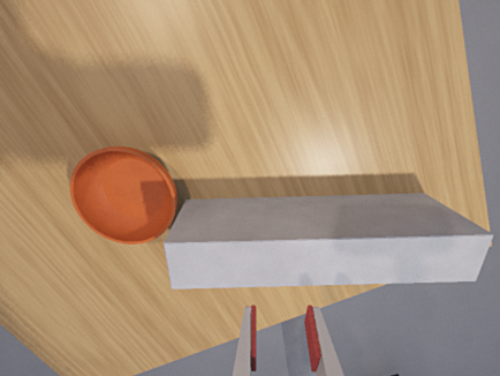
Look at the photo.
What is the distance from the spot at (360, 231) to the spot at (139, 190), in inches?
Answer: 8.7 inches
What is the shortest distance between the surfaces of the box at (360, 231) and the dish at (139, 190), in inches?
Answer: 0.2 inches
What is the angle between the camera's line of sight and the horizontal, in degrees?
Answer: 71 deg
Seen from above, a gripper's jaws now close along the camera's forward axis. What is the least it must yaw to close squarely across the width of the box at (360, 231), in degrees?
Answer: 1 deg
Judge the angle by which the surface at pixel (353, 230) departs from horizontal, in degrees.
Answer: 90 deg
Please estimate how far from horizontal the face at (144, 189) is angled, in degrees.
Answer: 0 deg
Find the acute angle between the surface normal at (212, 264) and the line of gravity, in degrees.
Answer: 0 deg
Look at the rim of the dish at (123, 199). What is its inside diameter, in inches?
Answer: 3.7 inches
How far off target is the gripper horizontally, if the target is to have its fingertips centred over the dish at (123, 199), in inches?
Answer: 5.2 inches
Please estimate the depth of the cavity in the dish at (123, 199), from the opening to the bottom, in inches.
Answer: 1.2 inches
